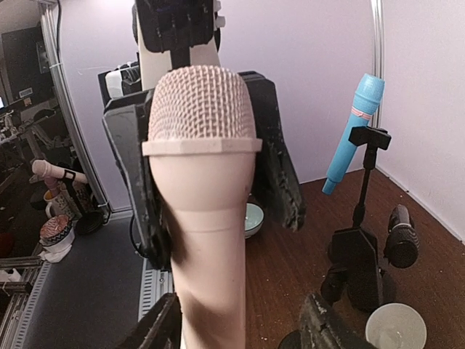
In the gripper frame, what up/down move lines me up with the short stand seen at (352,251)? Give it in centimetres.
3 down
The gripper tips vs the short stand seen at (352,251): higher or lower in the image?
lower
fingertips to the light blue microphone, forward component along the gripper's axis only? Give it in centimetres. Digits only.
29
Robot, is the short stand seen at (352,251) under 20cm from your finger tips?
yes
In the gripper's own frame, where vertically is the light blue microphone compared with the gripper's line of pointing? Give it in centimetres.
7 up
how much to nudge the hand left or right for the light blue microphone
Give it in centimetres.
20 right
